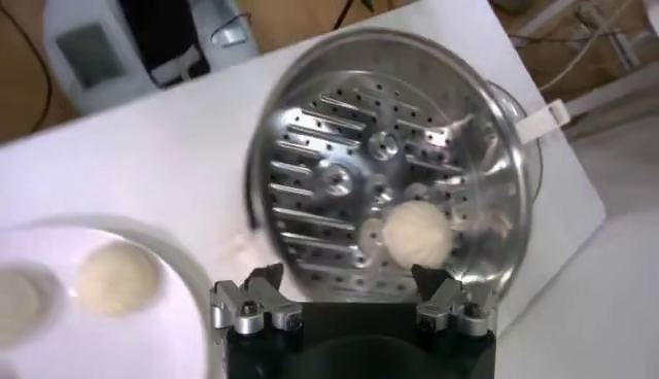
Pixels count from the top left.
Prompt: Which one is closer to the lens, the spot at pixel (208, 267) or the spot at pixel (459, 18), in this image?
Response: the spot at pixel (208, 267)

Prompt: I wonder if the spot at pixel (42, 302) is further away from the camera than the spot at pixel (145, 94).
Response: no

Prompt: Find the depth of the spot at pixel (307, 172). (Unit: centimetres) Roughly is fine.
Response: 40 cm

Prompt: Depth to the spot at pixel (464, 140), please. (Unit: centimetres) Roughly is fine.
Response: 43 cm

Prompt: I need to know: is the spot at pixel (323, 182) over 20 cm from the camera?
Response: yes

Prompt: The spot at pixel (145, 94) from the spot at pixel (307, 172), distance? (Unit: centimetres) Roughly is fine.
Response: 75 cm

